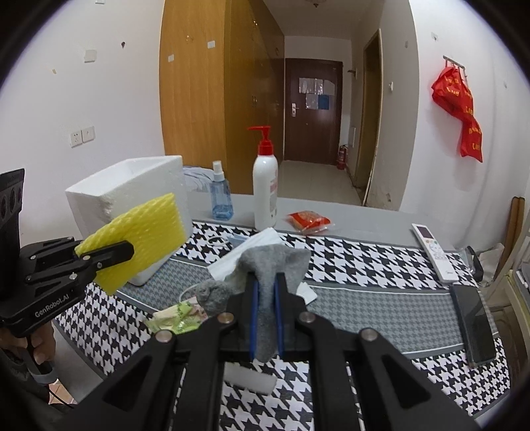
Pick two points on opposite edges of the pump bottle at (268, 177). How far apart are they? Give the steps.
Real size ≈ 4.7 cm
Edges: (252, 178), (278, 177)
Size in pixels = sqrt((278 - 252)^2 + (178 - 177)^2) = 26 px
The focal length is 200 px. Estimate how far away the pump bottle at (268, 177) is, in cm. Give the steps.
Distance = focal length * real size / size in pixels = 200 * 4.7 / 26 = 36.2 cm
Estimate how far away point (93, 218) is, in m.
0.214
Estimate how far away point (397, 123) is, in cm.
115.5
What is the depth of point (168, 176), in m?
0.295
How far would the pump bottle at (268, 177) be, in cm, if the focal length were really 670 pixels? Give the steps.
Distance = focal length * real size / size in pixels = 670 * 4.7 / 26 = 121.1 cm
